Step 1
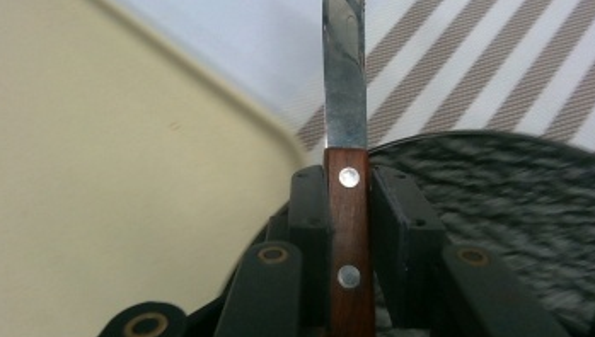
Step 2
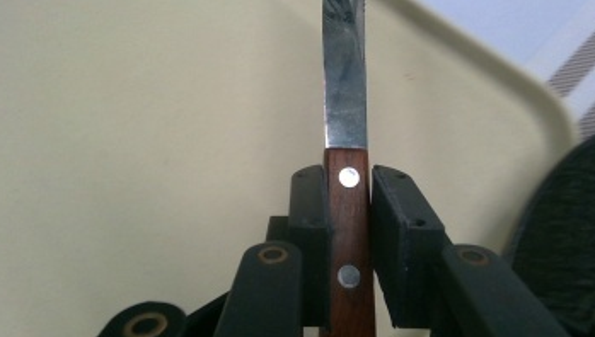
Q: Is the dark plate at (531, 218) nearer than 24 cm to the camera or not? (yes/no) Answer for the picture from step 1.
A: Yes.
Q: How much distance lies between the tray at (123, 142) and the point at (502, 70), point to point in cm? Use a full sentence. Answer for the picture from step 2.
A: The estimated distance from the point at (502, 70) to the tray at (123, 142) is 19.0 cm.
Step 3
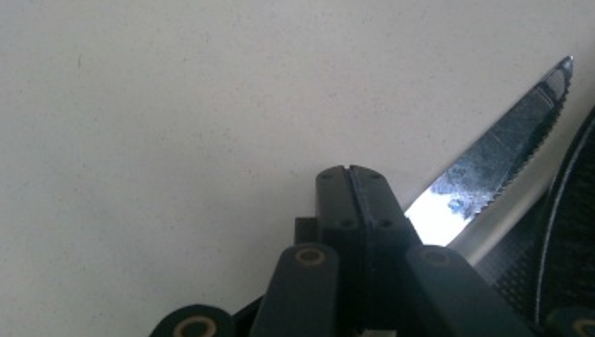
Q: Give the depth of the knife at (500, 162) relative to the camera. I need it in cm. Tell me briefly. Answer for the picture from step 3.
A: The knife at (500, 162) sits 10.8 cm from the camera.
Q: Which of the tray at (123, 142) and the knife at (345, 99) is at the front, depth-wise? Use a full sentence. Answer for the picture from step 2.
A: In the comparison between the tray at (123, 142) and the knife at (345, 99), the closer to the camera is the knife.
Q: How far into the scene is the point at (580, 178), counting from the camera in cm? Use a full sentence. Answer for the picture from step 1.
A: The estimated depth of the point at (580, 178) from the camera is 13.8 cm.
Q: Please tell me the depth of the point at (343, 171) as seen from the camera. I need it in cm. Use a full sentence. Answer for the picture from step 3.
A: The camera sees the point at (343, 171) at a depth of 11.3 cm.
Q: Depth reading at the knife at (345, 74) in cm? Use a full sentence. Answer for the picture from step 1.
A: The range from the camera to the knife at (345, 74) is 11.0 cm.
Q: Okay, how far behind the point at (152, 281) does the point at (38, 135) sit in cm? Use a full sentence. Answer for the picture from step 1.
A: The additional distance from the camera to the point at (38, 135), beyond the point at (152, 281), is 3.1 cm.
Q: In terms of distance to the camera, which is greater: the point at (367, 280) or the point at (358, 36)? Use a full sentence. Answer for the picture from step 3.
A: Of the point at (367, 280) and the point at (358, 36), the camera is farther from the point at (358, 36).
